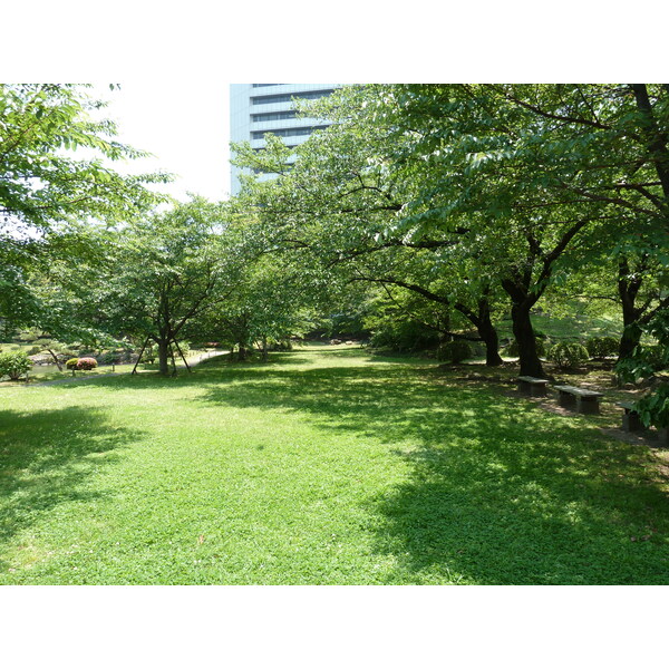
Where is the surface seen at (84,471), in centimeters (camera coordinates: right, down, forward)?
(-328, 179, 543)

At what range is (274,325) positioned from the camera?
12.8 metres

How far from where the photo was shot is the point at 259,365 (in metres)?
20.7

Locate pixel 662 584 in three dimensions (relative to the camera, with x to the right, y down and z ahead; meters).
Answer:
(2.40, 1.83, 3.03)

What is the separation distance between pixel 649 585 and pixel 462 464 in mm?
2508

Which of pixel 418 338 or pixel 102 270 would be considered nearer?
pixel 102 270

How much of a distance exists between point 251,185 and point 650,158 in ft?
34.2

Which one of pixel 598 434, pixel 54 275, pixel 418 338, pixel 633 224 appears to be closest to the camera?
pixel 633 224

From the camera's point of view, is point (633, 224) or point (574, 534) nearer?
point (574, 534)

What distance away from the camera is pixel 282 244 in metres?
11.9

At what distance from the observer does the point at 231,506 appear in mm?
4227

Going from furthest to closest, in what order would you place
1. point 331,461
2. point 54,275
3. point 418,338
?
point 418,338 → point 54,275 → point 331,461

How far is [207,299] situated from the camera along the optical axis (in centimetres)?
1608

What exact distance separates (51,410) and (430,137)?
31.9 ft

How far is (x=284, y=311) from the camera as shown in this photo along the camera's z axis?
12.4 meters

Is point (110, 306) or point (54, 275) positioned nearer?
point (54, 275)

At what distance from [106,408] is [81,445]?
10.4ft

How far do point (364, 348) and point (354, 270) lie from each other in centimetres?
1972

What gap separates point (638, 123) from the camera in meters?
4.24

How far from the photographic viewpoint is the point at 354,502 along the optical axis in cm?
428

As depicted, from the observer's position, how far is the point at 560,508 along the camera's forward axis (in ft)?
13.6

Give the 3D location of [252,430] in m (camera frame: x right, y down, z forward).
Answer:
(-1.43, 1.68, 7.24)

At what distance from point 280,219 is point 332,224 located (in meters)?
1.78
